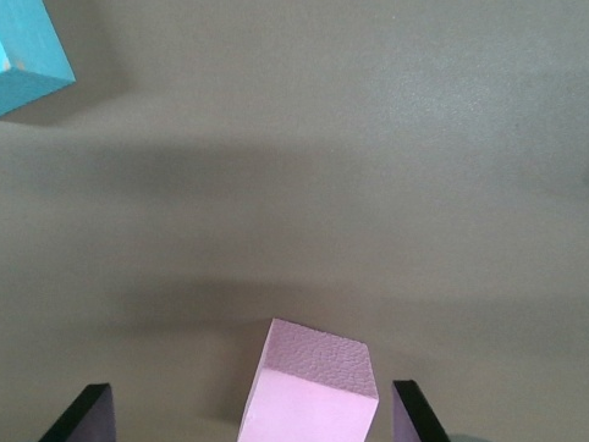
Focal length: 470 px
What's the z-distance of the surface at (438, 255) from the camera in cm? Round it. Say it as you would aloud.
twenty-eight centimetres
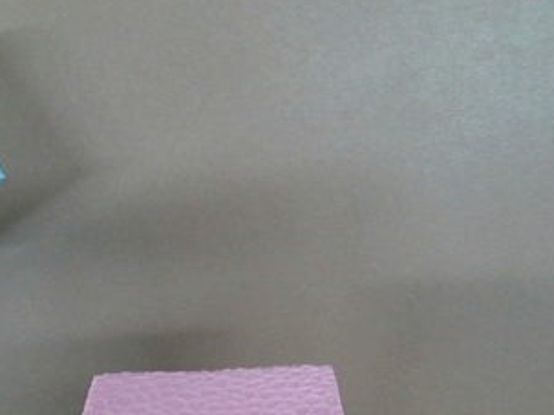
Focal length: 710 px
What's the z-distance of the surface at (315, 401) from the camera in cm? Round it. Say it as you would aloud.
sixteen centimetres
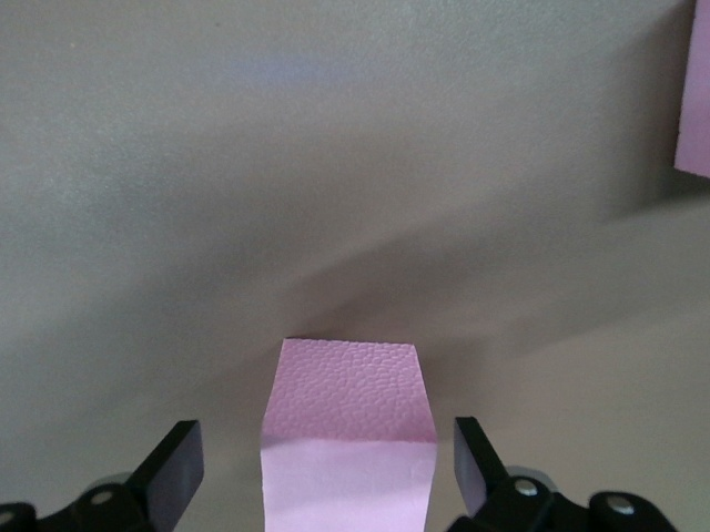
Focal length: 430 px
What's the z-distance of the surface at (345, 350) from the camera in cm? Round it. Say it as you would aloud.
nineteen centimetres
